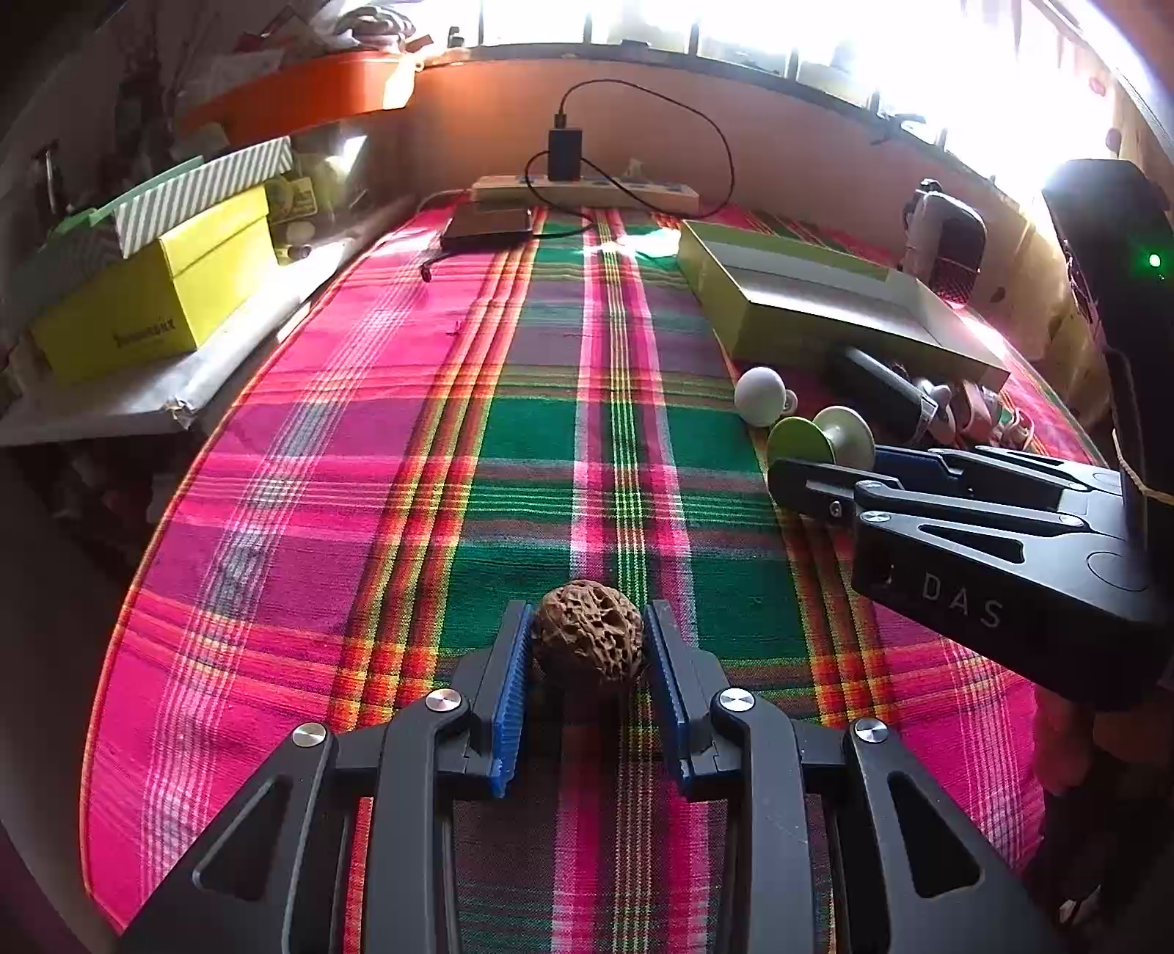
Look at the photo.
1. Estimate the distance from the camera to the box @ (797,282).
31.0 centimeters
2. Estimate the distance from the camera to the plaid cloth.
18.0 centimeters
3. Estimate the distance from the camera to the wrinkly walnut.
10.1 centimeters
